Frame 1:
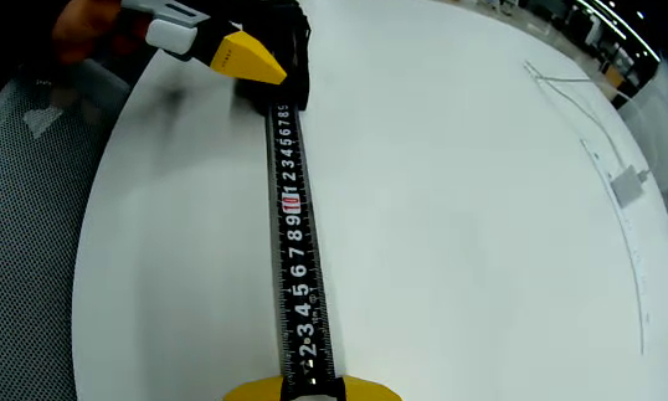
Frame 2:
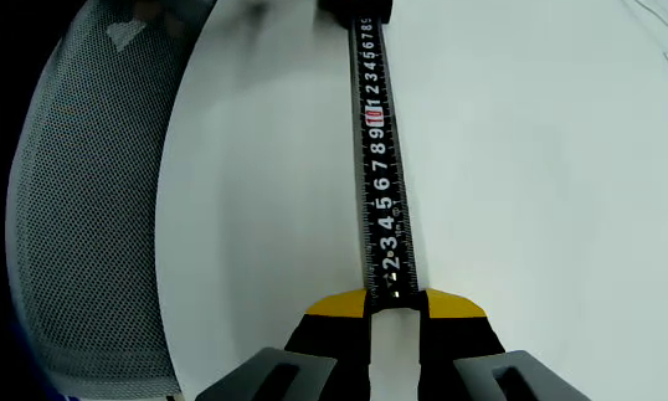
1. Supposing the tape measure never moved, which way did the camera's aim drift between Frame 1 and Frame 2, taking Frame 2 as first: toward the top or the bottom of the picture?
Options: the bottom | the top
the top
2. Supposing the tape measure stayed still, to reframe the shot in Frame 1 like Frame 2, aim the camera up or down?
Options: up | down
down
